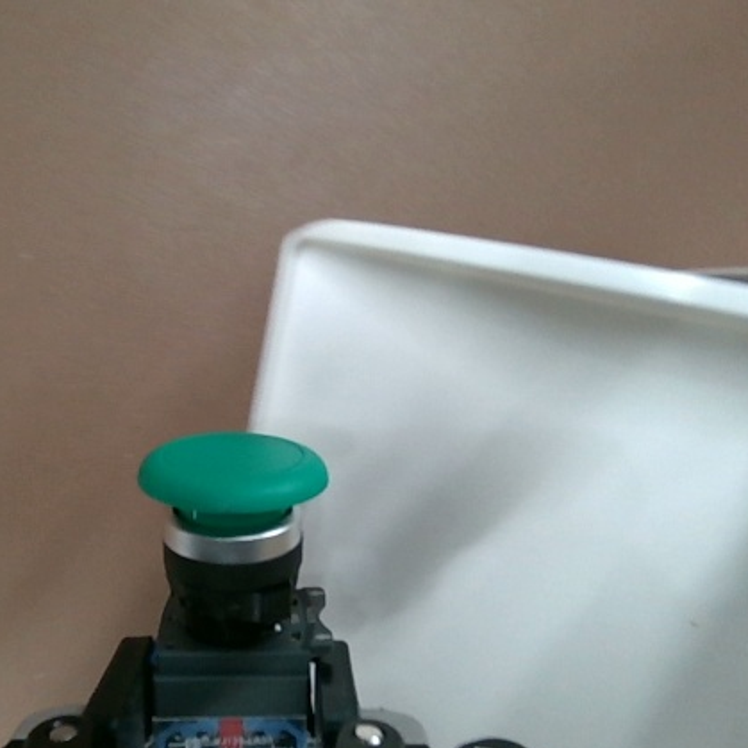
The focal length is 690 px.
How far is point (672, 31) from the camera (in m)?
0.228
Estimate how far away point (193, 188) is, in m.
0.245
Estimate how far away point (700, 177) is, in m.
0.238
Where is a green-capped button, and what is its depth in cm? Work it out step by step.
Location: (232, 482)
Opposite edges: (140, 483), (325, 483)
Apparent size = 325 - 140 = 185 px
True size ~ 3.9 cm
Depth = focal length * true size / apparent size = 690 * 3.9 / 185 = 14.5 cm
